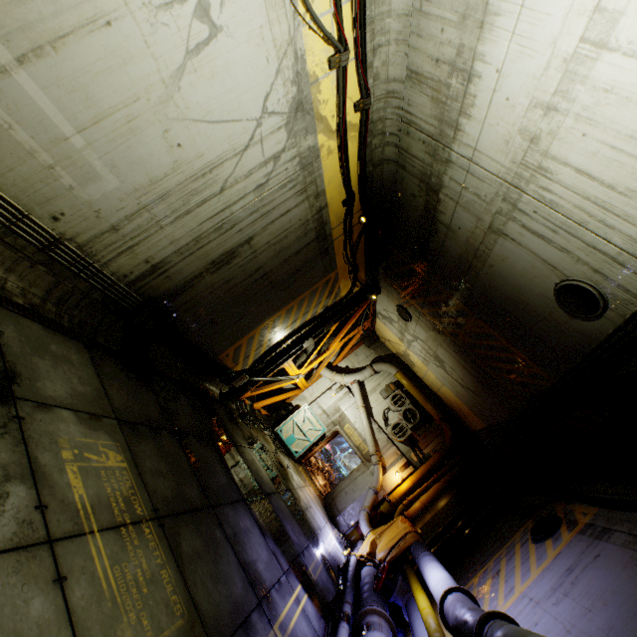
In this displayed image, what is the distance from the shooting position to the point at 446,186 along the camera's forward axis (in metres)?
6.58

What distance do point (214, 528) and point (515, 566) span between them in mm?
6581

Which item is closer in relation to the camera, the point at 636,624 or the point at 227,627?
the point at 227,627

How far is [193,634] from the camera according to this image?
322 cm

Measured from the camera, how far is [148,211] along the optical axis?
4980 millimetres

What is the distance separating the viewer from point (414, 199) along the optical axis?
7664 millimetres

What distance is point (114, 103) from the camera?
3.82 metres

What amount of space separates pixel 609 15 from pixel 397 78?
325 centimetres

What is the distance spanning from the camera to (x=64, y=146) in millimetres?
3812

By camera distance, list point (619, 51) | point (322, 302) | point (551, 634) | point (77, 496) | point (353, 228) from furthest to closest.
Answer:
point (322, 302) → point (353, 228) → point (551, 634) → point (619, 51) → point (77, 496)

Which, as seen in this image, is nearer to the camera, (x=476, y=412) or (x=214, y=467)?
(x=214, y=467)

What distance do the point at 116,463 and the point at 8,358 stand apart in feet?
5.53

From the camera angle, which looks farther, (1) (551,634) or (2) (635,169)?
(1) (551,634)

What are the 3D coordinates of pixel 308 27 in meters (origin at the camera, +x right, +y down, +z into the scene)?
(-0.15, -4.17, 4.56)

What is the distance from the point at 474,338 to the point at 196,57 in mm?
9013

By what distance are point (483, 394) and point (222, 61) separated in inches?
457

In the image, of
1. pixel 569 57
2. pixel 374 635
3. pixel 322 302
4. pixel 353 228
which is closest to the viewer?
pixel 569 57

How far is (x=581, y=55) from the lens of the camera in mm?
3666

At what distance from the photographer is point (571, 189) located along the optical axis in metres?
4.65

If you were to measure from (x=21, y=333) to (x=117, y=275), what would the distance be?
174 cm

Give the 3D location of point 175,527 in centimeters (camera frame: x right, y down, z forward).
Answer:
(-184, 268, 410)

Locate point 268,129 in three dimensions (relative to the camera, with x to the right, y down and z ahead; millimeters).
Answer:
(-832, -3121, 5270)

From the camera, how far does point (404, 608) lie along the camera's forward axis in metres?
7.45
